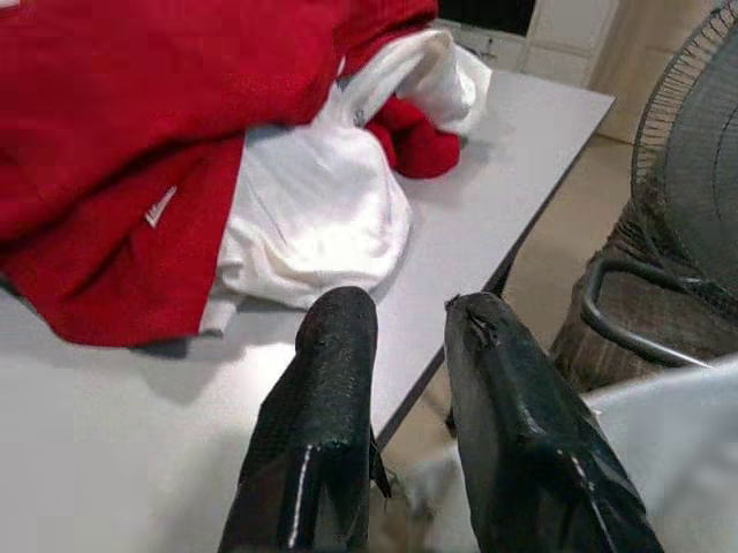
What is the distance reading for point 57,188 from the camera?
0.598 feet

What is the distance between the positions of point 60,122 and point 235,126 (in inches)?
2.75

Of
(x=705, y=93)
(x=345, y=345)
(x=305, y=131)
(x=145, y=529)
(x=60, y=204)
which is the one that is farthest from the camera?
(x=705, y=93)

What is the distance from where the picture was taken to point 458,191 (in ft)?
1.122

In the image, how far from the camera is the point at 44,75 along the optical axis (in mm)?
200

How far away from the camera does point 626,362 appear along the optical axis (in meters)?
0.677

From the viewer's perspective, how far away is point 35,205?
18.2cm

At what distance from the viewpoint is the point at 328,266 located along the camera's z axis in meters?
0.210

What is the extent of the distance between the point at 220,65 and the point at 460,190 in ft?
0.625

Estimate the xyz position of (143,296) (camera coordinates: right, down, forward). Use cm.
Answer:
(-8.9, 0.7, 18.0)

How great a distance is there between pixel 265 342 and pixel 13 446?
89 millimetres

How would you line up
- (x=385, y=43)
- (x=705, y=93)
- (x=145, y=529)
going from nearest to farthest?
(x=145, y=529)
(x=385, y=43)
(x=705, y=93)

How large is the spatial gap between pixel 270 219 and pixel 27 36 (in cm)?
14.1

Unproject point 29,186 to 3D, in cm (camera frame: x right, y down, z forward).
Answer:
(-13.6, -3.7, 18.4)

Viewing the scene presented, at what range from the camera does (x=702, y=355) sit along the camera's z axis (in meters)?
0.706

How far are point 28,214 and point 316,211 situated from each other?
0.383 feet

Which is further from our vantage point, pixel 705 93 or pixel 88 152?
pixel 705 93

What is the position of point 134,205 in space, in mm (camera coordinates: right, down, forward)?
(-97, -30, 190)

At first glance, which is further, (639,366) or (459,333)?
(639,366)

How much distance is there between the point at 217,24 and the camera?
0.221 m

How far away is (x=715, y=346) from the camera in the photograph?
2.391 ft

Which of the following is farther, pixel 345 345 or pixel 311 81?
pixel 311 81

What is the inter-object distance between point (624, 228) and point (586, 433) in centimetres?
102.6
